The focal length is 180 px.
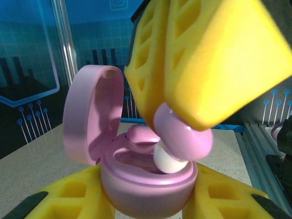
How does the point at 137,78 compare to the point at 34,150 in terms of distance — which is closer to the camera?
the point at 137,78

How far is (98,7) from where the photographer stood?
2.234ft

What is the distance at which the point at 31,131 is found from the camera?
64.4cm

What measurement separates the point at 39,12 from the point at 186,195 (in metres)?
0.817

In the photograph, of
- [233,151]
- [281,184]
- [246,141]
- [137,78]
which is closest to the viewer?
[137,78]

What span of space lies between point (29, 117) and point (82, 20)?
1.422ft

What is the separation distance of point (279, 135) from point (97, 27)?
0.698m

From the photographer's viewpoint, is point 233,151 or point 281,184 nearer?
point 281,184

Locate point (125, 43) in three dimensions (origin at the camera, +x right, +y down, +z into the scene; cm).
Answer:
(-8.0, -26.0, 70.1)

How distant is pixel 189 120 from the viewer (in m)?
0.048

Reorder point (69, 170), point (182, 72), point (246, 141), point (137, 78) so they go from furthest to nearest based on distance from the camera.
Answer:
point (246, 141), point (69, 170), point (137, 78), point (182, 72)

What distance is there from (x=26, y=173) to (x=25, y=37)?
1.481 ft

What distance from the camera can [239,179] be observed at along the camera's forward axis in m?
0.408

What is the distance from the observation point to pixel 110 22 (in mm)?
687

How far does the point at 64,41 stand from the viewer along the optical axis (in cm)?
74.5

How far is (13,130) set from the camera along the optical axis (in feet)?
1.903

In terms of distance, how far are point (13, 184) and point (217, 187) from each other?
0.537 meters

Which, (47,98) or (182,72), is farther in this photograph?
(47,98)

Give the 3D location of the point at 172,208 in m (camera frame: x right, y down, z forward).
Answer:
(0.009, 0.035, 0.062)

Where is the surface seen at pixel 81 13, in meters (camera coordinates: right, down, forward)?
(-0.258, -0.385, 0.708)

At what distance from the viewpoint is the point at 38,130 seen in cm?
67.3

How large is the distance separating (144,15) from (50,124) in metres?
0.756

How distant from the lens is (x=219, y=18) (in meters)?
0.043
